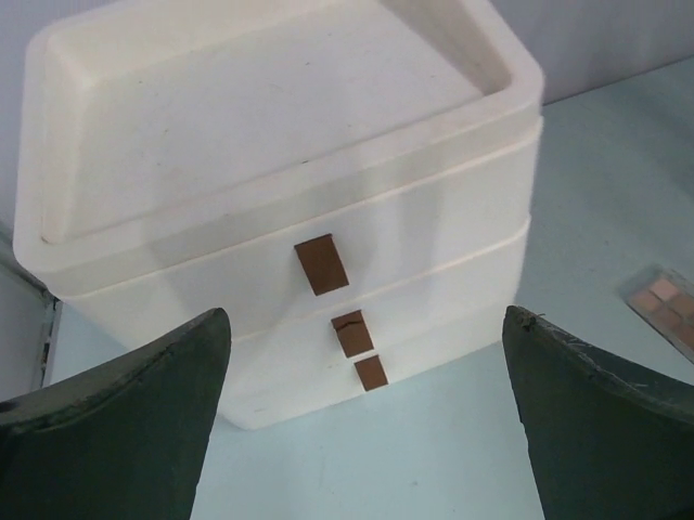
pixel (483,390) distance from viewpoint	15.3 in.
farther item, pixel (275,481) vs pixel (692,441)	Pixel (275,481).
3D dist pixel (483,390) to pixel (392,177)	9.5 in.
distance pixel (666,496) to pixel (692,441)	0.5 in.
pixel (392,177) distance from lens	8.8 in.
